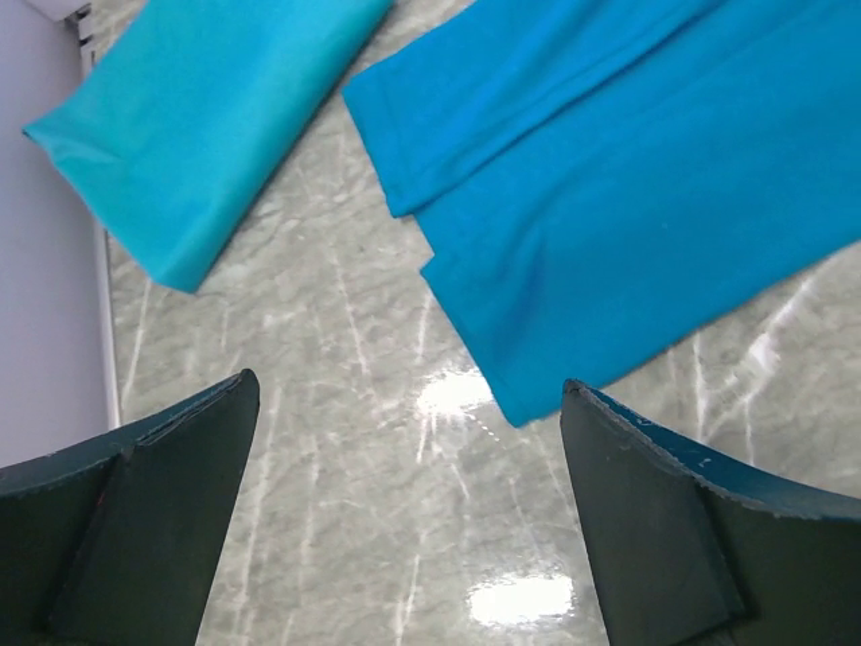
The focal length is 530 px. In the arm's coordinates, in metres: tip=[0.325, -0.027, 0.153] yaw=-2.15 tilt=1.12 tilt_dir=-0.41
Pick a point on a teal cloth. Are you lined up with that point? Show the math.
Teal cloth: at (180, 124)
Where the gripper would land if lowered vertically: (504, 412)
Gap right in the image ≈ -0.217 m
Gap up in the image ≈ 0.195 m
Image right, in the arm's axes = (cos(yaw), sin(yaw)) = (cos(-2.15), sin(-2.15)) = (-0.547, -0.837)
Image up, in the arm's axes = (-sin(yaw), cos(yaw)) = (0.837, -0.547)
Move = gap right × image right + gap up × image up = -0.217 × (-0.547, -0.837) + 0.195 × (0.837, -0.547) = (0.282, 0.075) m
New position = tip + move = (0.325, -0.027) + (0.282, 0.075) = (0.607, 0.048) m
Length of the move = √(0.282² + 0.075²) = 0.292 m
Lined up (within 0.02 m)? 0.292 ≥ 0.02, so no
